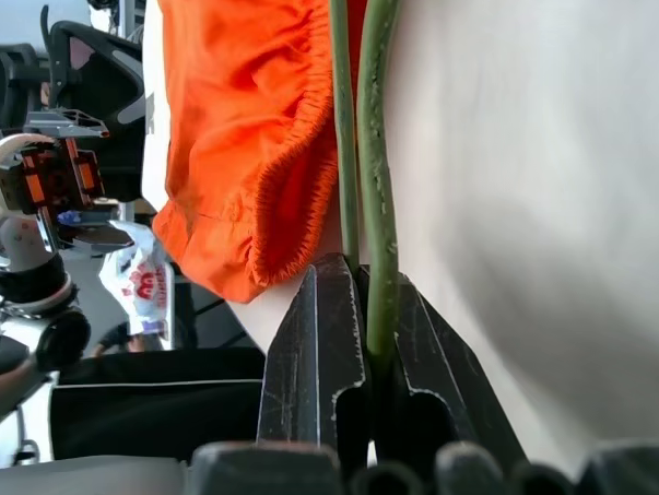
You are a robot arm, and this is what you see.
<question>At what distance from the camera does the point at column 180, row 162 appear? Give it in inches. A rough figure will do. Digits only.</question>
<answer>11</answer>
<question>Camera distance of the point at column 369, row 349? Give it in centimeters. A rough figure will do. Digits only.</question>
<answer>6</answer>
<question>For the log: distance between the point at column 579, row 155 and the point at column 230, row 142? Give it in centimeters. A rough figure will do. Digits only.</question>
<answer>15</answer>
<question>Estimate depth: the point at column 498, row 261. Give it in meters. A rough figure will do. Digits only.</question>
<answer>0.11</answer>
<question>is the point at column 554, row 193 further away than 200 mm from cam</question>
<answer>no</answer>
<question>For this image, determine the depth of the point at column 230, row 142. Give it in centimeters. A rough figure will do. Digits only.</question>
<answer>20</answer>
